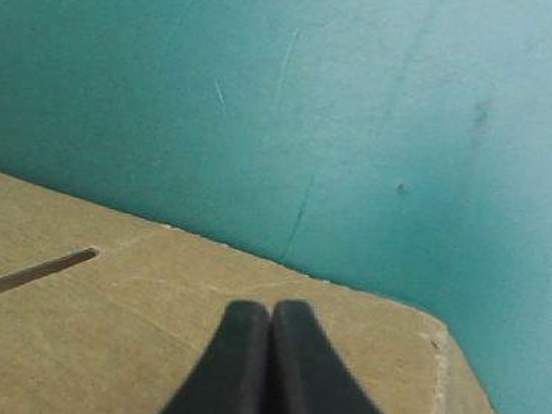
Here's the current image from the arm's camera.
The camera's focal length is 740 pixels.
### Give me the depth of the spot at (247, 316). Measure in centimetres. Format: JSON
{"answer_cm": 11.2}

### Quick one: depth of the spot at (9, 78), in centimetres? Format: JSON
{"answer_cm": 29.3}

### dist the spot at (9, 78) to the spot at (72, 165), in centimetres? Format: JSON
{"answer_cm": 4.4}

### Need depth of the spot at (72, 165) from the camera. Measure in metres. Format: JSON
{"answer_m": 0.290}

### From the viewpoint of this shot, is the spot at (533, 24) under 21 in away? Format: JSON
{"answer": true}

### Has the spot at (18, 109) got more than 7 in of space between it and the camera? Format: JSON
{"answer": true}

